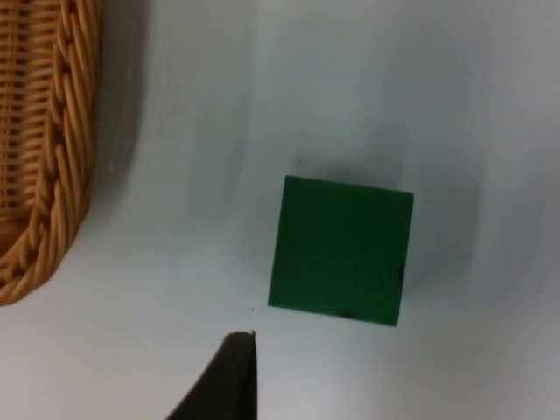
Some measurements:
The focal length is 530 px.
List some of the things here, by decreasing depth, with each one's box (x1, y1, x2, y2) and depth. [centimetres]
- brown wicker basket: [0, 0, 102, 305]; 24.9 cm
- green cube: [269, 176, 413, 326]; 19.8 cm

